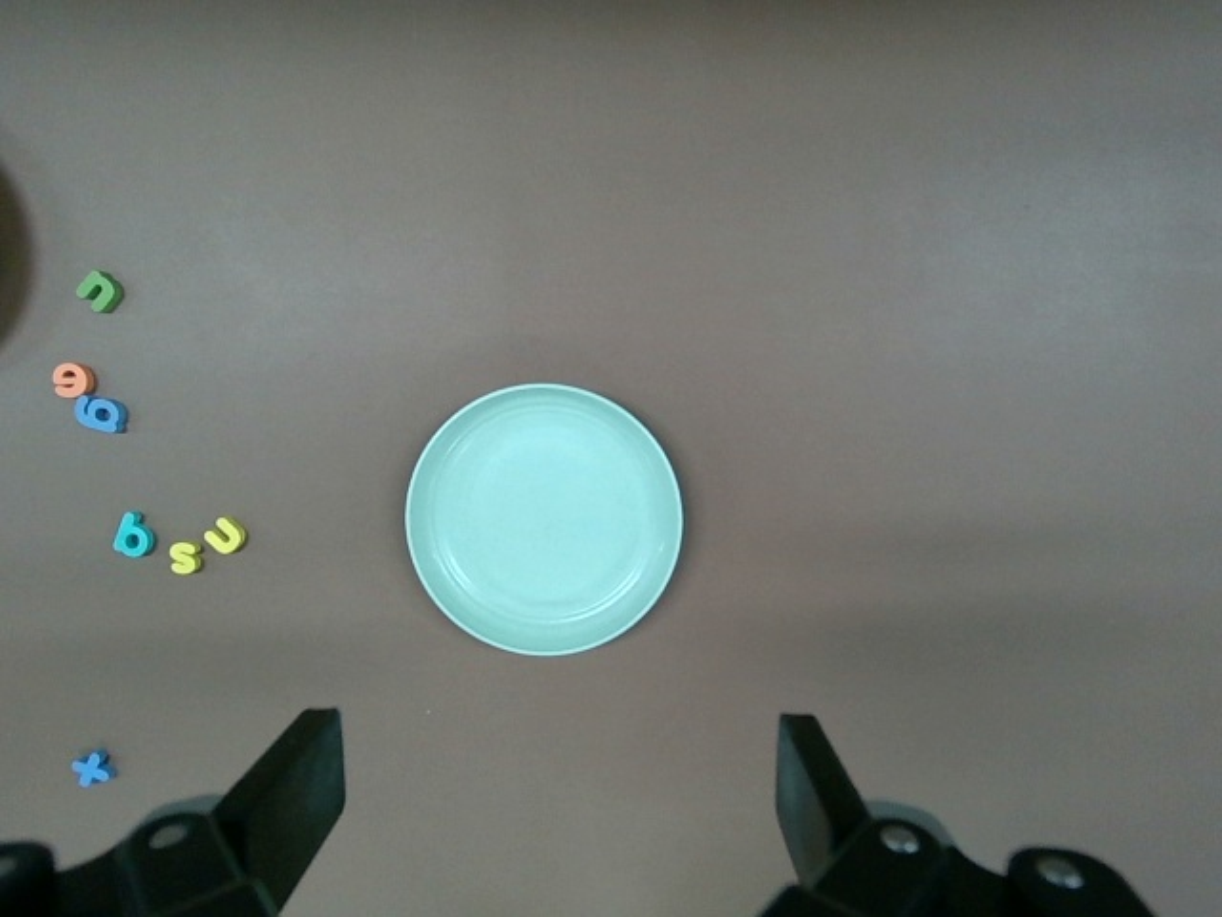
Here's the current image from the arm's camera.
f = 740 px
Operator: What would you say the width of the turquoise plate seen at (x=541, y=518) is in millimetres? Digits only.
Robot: 199
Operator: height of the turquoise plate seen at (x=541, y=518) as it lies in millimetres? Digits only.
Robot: 20
